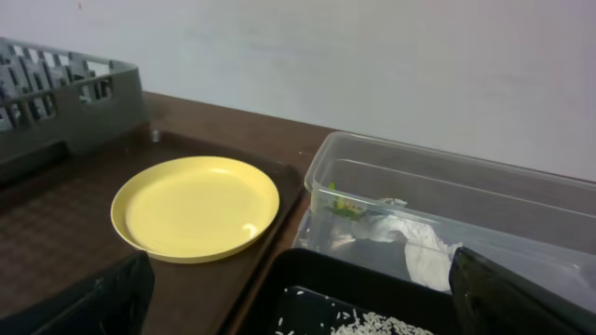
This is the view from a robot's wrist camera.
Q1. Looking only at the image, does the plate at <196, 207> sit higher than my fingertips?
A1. Yes.

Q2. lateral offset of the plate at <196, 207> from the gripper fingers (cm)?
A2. The lateral move that lines the hand up with the plate at <196, 207> is 12.1 cm left.

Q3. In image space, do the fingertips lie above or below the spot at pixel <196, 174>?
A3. In the frame, the fingertips are below the spot at pixel <196, 174>.

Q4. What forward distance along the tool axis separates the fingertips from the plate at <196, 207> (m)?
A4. Moving straight along its axis, the tool tip reaches the level of the plate at <196, 207> after 0.237 m.

